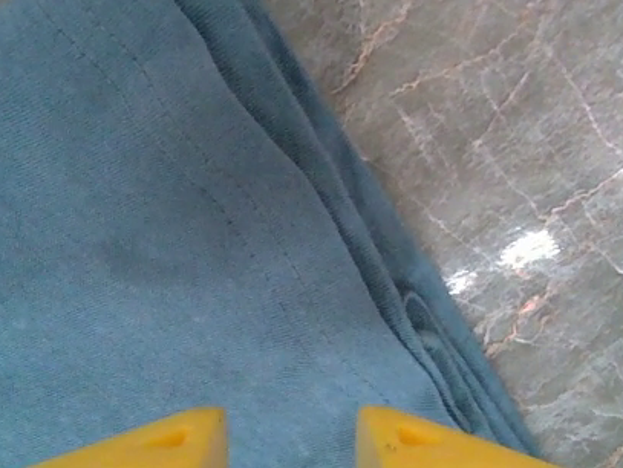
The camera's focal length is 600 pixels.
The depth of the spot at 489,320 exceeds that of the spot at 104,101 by 2.1 centimeters.
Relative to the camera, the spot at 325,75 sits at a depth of 11.6 centimeters.
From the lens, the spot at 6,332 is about 12.9 centimeters away.
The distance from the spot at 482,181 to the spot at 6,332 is 10.7 centimeters.
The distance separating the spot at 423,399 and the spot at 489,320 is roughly 2.3 centimeters.
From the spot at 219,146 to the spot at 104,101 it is 2.4 centimeters.
